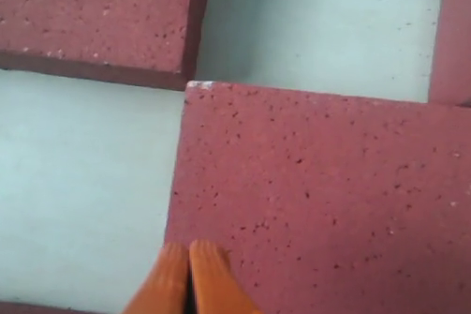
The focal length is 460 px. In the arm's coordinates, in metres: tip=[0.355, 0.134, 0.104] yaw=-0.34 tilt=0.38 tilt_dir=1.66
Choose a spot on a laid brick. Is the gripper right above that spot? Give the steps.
Laid brick: pixel (349, 206)
Going straight down, the gripper lands at: (217, 228)
Gap right in the image ≈ 0.053 m
Gap up in the image ≈ 0.010 m
Image right, in the arm's axes = (cos(yaw), sin(yaw)) = (cos(-0.34), sin(-0.34)) = (0.943, -0.333)
Image up, in the arm's axes = (-sin(yaw), cos(yaw)) = (0.333, 0.943)
Move = gap right × image right + gap up × image up = 0.053 × (0.943, -0.333) + 0.010 × (0.333, 0.943) = (0.053, -0.008) m
New position = tip + move = (0.355, 0.134) + (0.053, -0.008) = (0.408, 0.126) m
Distance to move = √(0.053² + (-0.008)²) = 0.054 m
Lined up (within 0.02 m)? 0.054 ≥ 0.02, so no
